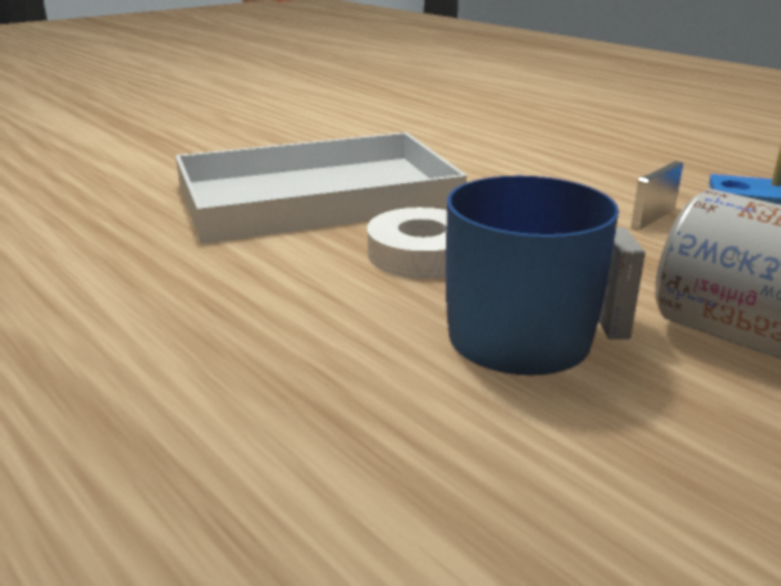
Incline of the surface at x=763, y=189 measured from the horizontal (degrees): 2
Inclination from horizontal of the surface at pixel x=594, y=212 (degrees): 90
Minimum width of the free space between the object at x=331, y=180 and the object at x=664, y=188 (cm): 12
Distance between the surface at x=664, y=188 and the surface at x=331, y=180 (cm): 26
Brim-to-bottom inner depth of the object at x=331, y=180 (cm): 2
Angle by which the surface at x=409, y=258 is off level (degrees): 89
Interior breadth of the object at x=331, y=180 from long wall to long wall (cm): 12
